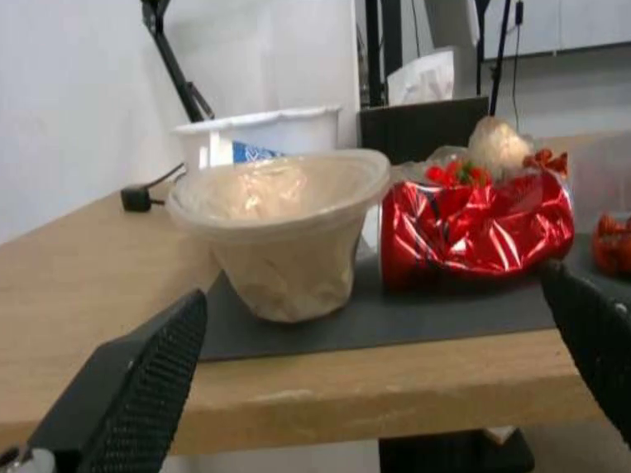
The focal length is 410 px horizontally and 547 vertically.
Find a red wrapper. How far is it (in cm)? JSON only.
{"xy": [473, 233], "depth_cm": 26.8}
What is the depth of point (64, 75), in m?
0.78
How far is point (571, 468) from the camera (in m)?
1.14
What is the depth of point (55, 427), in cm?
7.1
